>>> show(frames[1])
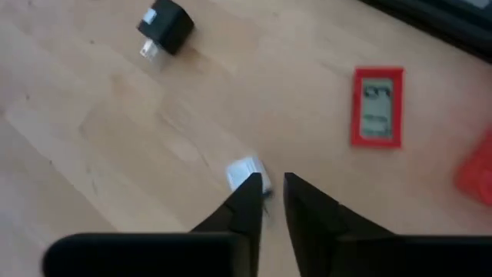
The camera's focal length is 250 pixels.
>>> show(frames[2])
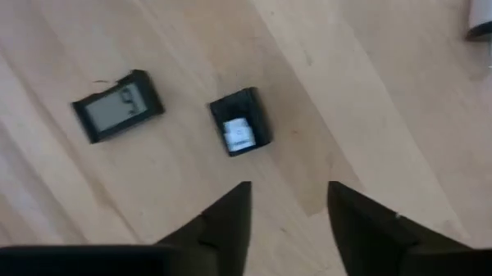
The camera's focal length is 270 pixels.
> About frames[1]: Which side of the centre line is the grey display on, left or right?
Right.
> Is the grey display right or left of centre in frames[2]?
Left.
